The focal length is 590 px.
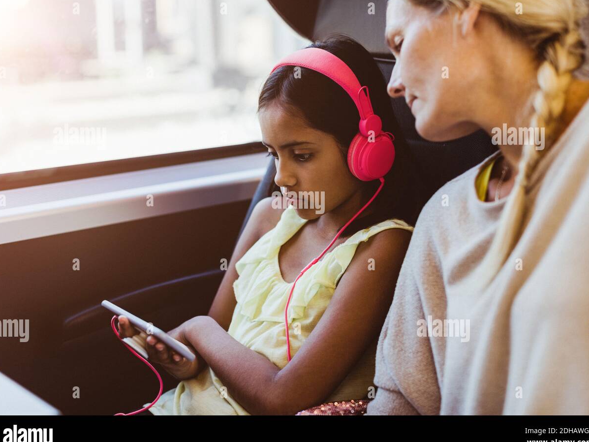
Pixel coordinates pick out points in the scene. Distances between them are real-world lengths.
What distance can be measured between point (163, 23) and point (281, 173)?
36.1 inches

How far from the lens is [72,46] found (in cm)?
161

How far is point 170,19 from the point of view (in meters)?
1.75

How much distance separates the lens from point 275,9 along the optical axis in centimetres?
160

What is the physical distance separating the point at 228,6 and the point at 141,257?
0.82m

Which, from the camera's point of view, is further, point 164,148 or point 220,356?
point 164,148

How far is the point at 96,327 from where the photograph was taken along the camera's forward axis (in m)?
1.39

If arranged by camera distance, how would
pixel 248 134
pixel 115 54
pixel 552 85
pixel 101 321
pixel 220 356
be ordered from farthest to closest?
1. pixel 248 134
2. pixel 115 54
3. pixel 101 321
4. pixel 220 356
5. pixel 552 85

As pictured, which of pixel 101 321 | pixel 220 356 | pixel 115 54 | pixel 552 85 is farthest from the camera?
pixel 115 54

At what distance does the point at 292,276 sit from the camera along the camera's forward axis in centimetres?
115

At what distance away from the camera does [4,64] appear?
1.55m

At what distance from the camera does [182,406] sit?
1.13 meters

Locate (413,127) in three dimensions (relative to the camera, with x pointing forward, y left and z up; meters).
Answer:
(1.17, -0.24, 0.19)

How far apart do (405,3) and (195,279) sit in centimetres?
92

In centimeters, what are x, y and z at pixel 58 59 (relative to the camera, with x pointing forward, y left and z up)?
(160, 64, 43)

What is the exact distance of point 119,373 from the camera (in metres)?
1.40

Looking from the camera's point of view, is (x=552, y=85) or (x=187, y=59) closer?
(x=552, y=85)

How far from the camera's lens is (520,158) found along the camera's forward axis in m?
0.77

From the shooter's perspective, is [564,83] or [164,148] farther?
[164,148]

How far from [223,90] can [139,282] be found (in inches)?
27.4

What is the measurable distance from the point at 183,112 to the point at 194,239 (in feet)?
1.38

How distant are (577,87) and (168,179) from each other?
122 cm

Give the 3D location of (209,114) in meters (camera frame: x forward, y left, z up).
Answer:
(1.91, 0.27, 0.34)
